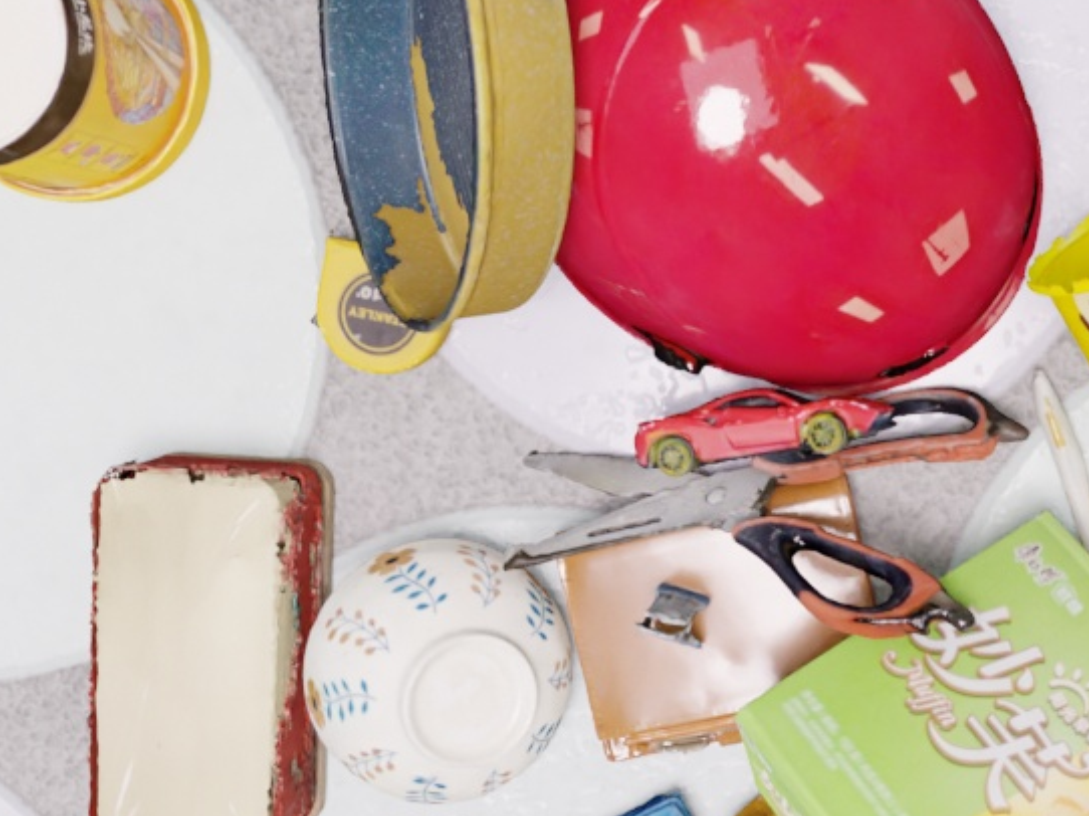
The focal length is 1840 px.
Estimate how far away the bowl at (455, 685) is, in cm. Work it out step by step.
Opposite edges: (302, 670), (575, 670)
Physical size ≈ 11.4 cm
Apparent size = 575 − 302 = 273 px
Distance from the camera = focal length × physical size / apparent size = 1840 × 11.4 / 273 = 76.8 cm
